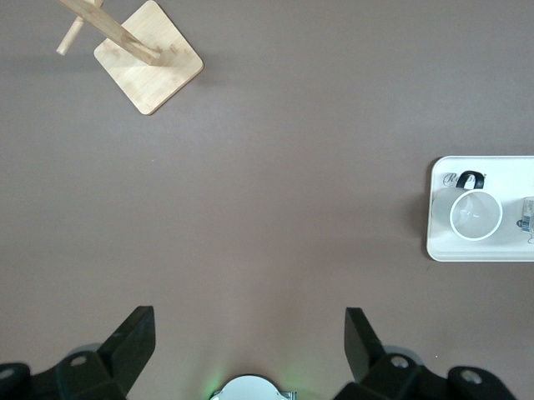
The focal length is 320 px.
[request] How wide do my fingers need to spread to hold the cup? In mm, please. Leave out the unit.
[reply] 95
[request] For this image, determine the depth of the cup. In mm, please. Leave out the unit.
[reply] 668
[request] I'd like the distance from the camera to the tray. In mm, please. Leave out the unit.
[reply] 656
